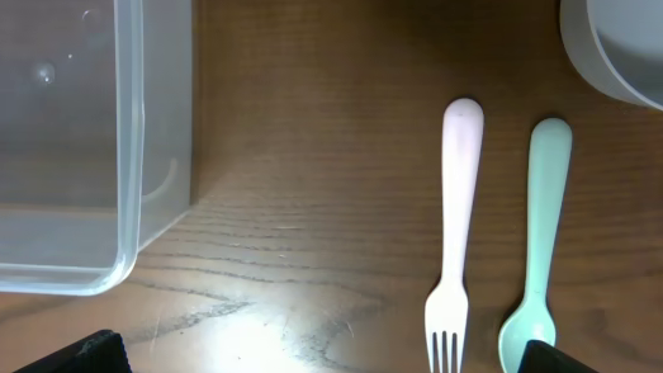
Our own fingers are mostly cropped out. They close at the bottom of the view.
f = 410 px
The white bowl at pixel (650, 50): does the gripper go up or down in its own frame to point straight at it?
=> In the end effector's frame, the vertical direction toward the white bowl at pixel (650, 50) is up.
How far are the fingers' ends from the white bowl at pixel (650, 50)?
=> Distance is 9.9 inches.
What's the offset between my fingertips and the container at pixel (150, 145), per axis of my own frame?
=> Roughly 3.9 inches left, 0.4 inches up and 6.4 inches forward.
